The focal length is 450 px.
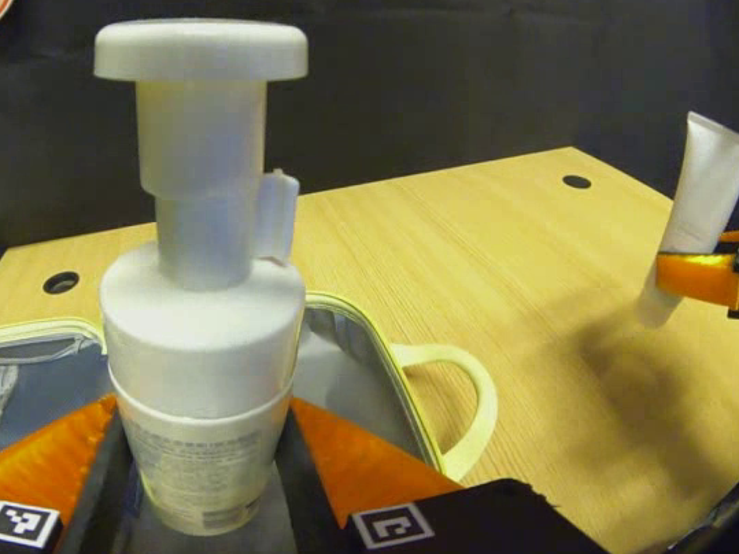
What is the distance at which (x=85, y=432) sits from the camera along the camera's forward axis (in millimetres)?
101

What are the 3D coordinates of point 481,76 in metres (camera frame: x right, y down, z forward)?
(0.218, -0.359, 0.659)

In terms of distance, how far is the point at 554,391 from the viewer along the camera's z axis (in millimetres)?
394

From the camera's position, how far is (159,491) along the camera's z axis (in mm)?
117

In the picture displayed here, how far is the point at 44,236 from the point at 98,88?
12.37 inches

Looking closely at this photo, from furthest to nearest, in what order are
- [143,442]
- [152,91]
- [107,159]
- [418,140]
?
1. [418,140]
2. [107,159]
3. [143,442]
4. [152,91]

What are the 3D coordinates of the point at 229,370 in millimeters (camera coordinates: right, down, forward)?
(-27, 22, 85)

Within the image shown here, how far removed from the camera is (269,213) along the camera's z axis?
0.303ft

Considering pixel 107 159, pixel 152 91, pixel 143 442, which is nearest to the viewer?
pixel 152 91

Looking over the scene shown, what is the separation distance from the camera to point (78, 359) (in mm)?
356

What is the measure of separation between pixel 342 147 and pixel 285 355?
0.614 meters

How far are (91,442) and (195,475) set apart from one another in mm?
31

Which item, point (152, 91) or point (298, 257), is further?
point (298, 257)

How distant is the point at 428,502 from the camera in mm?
85

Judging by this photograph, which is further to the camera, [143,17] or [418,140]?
[418,140]

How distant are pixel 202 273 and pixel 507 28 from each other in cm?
75.3

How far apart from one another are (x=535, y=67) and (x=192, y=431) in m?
0.832

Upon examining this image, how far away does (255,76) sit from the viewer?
6.4 centimetres

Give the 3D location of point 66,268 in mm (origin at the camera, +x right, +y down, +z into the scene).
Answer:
(-459, -4, 557)

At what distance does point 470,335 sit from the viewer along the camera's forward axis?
18.13 inches

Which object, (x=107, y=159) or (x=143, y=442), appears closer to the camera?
(x=143, y=442)

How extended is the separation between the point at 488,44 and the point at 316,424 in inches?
28.13

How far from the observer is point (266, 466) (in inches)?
5.03
